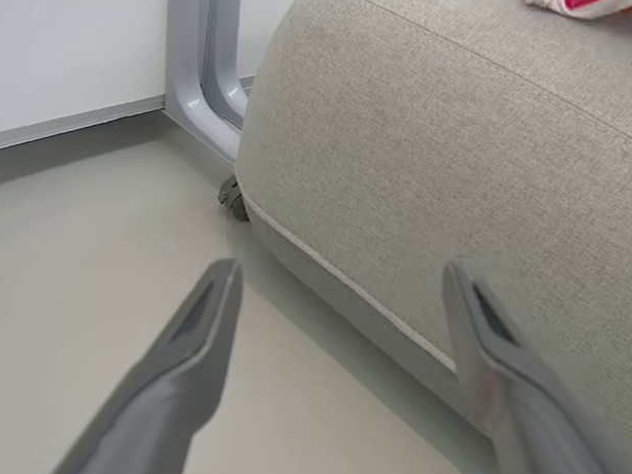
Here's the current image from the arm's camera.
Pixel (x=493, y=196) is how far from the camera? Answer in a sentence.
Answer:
Measured from the camera, pixel (x=493, y=196) is 0.331m away.
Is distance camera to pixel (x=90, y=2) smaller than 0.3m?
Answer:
no
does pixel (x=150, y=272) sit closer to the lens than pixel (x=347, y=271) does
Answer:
no
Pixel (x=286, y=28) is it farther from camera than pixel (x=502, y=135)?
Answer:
yes
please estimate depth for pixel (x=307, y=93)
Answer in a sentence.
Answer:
The depth of pixel (x=307, y=93) is 0.406m.
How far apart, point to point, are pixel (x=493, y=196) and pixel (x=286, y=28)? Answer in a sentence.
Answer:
In the real scene, pixel (x=493, y=196) and pixel (x=286, y=28) are separated by 0.227m, point to point.
